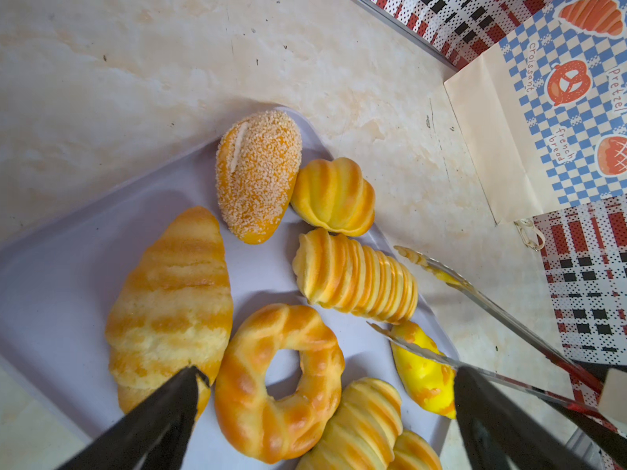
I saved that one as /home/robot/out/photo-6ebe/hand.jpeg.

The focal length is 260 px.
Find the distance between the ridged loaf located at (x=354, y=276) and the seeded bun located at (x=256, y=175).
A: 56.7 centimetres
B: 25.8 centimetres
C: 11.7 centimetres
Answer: C
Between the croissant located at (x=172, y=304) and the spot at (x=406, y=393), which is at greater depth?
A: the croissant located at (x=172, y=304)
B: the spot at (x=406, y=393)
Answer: B
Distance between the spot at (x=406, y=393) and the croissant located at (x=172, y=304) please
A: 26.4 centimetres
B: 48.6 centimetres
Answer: A
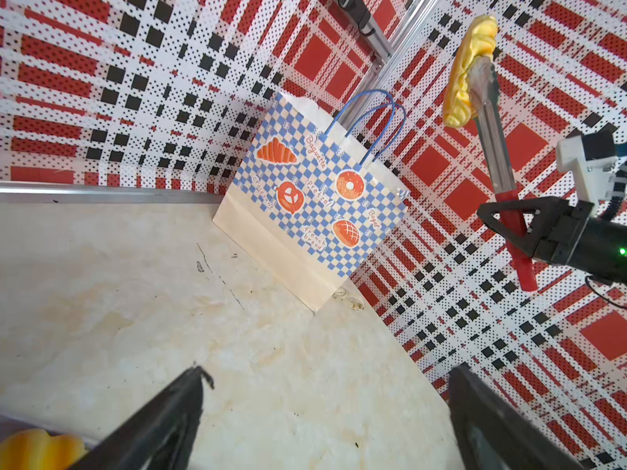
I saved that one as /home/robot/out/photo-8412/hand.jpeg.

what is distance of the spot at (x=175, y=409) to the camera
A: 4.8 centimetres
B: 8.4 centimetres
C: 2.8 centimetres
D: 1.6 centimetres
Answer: B
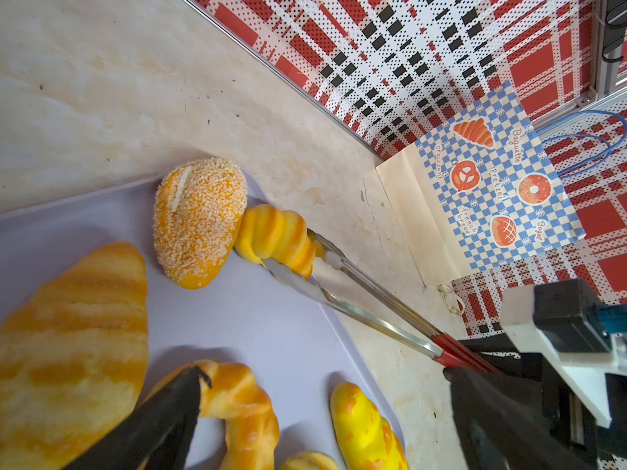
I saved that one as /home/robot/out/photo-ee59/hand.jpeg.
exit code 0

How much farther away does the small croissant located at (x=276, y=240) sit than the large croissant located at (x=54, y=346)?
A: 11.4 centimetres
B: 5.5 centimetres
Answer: A
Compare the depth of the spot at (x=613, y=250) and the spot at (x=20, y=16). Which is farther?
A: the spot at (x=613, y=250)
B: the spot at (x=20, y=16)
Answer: A
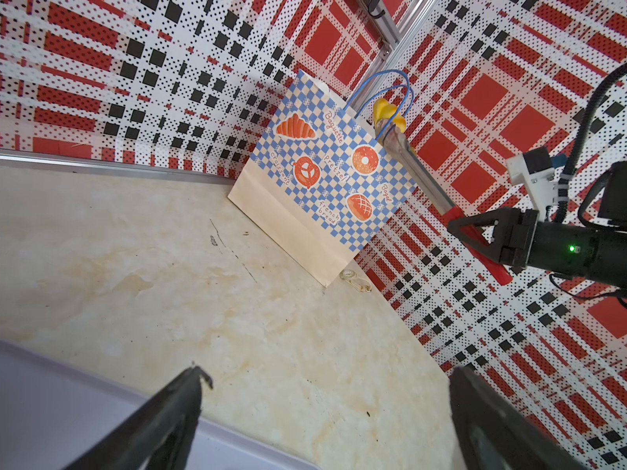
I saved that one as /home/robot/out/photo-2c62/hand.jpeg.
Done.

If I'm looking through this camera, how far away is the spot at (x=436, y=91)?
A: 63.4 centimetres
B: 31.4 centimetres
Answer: A
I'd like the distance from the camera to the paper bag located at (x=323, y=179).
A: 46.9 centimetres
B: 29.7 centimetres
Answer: A
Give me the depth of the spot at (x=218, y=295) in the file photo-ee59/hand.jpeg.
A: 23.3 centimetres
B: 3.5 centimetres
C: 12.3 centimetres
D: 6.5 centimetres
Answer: A
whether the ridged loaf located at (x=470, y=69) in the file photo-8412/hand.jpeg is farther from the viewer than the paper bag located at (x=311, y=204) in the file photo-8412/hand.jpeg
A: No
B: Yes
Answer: A
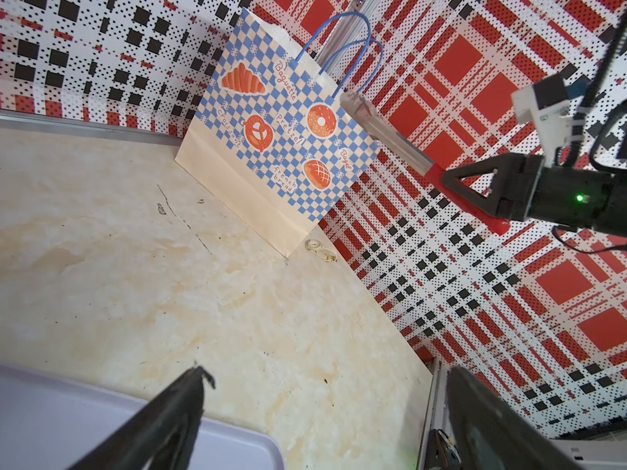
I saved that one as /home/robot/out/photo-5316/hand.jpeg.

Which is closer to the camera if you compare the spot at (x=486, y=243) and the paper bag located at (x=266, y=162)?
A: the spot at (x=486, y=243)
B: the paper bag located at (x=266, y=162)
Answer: B
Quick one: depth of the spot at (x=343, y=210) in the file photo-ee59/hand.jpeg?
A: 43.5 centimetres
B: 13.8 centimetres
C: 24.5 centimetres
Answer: A
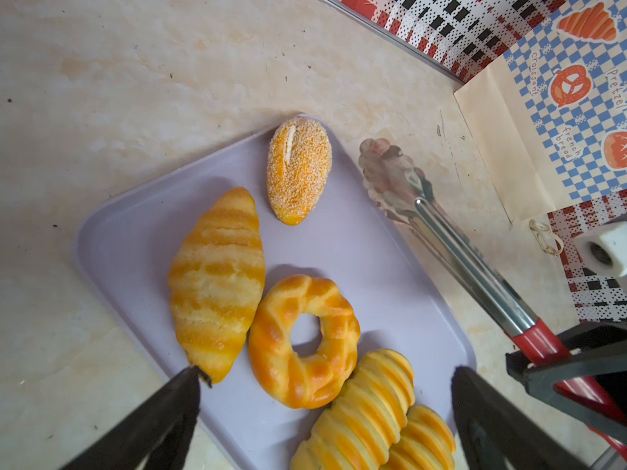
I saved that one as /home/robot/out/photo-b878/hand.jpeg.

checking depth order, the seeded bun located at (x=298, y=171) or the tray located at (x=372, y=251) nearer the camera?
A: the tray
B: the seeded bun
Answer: B
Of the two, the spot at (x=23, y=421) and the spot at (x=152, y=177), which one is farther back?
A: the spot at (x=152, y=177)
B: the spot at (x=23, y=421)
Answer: A
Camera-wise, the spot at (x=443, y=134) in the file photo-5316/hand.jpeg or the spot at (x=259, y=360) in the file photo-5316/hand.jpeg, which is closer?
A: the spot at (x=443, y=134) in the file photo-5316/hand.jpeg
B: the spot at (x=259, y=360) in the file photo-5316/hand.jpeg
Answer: B
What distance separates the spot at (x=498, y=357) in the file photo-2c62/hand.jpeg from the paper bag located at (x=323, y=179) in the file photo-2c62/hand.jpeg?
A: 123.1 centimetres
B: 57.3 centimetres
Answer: B
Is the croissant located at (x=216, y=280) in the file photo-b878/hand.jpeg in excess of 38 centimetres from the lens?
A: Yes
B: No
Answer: B
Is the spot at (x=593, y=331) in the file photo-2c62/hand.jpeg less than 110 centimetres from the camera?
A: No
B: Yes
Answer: B
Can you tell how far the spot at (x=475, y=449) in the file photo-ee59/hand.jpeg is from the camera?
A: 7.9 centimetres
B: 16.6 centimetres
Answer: A
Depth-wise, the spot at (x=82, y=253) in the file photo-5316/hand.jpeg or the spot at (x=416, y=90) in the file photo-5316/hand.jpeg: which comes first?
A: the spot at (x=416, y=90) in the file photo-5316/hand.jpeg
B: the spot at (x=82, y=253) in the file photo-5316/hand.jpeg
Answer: B
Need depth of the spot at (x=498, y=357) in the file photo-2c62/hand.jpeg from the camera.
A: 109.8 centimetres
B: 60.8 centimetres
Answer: B
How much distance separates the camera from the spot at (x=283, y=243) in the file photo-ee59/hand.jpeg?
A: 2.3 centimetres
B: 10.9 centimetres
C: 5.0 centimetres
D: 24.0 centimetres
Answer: D
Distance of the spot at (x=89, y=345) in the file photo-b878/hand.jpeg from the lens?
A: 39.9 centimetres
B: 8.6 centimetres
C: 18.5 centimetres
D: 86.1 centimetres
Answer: C
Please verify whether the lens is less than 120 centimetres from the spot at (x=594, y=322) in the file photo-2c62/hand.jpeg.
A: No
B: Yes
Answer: B
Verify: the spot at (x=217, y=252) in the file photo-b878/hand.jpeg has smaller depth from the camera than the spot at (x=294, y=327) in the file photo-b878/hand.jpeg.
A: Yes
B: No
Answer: A
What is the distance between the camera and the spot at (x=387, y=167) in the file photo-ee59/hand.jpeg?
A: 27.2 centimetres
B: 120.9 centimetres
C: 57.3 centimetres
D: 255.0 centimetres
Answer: C
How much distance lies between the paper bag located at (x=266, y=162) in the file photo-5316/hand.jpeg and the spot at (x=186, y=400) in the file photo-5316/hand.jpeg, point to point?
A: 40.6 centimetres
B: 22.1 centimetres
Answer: A
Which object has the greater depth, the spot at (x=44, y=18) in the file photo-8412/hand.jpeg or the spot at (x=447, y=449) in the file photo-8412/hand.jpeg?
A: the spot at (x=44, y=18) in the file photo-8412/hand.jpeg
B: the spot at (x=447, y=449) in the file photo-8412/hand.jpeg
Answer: B
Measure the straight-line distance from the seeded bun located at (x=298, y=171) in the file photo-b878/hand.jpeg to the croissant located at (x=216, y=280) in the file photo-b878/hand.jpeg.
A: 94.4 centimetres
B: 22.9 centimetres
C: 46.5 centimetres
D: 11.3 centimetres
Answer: D
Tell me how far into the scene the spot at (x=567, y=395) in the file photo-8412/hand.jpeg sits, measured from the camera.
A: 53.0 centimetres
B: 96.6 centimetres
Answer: A
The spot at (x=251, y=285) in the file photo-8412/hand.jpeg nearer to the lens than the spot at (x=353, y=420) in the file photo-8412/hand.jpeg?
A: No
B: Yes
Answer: A
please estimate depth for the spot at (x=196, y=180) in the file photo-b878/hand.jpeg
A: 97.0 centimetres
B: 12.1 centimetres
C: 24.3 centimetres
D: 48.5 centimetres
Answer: C
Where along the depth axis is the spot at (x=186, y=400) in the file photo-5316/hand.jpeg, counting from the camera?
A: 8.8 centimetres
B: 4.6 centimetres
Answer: A
